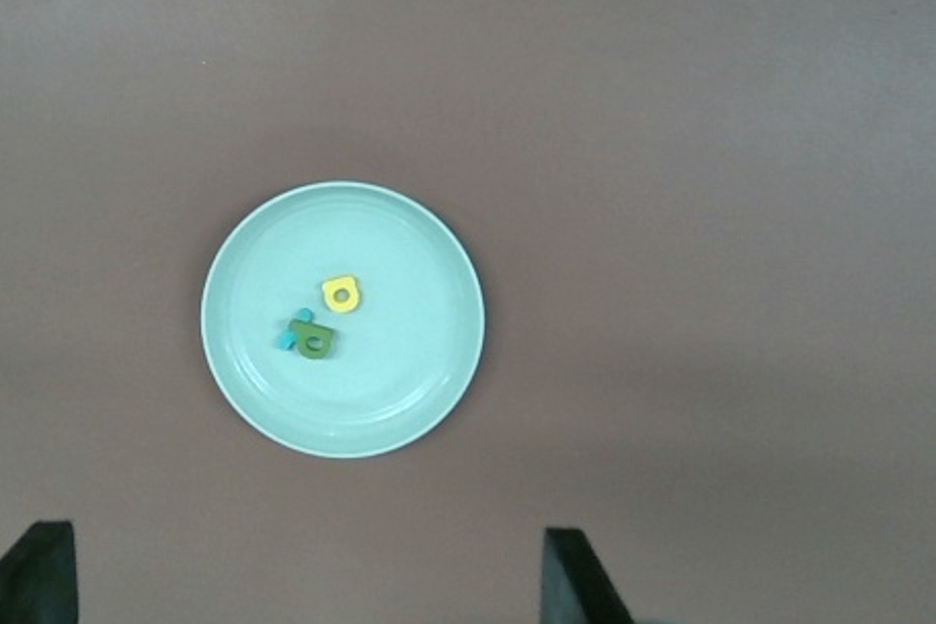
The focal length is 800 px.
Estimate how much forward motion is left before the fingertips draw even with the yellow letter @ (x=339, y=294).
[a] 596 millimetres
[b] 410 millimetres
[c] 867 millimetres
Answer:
[b] 410 millimetres
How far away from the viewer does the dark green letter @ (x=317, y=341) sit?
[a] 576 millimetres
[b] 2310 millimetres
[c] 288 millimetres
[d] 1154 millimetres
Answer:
[a] 576 millimetres
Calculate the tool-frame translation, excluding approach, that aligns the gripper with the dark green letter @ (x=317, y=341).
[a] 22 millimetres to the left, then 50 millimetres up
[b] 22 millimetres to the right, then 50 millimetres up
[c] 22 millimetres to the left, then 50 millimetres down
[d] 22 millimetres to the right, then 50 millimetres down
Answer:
[c] 22 millimetres to the left, then 50 millimetres down
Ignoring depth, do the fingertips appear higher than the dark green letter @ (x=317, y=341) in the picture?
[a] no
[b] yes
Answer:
[a] no
